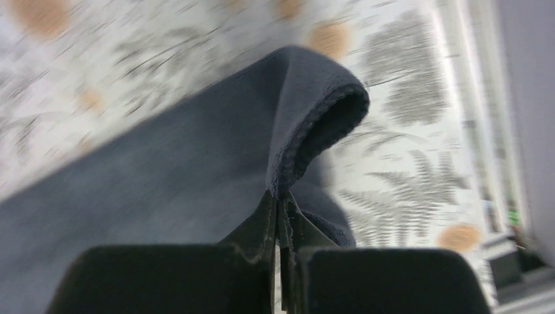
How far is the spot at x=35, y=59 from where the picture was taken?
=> About 0.210 meters.
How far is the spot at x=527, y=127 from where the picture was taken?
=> About 0.242 meters.
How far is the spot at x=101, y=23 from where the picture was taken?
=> About 0.201 meters.
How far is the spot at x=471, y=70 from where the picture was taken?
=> About 0.222 meters.
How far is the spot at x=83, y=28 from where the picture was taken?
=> About 0.202 meters.
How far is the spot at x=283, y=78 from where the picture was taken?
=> About 0.218 meters.
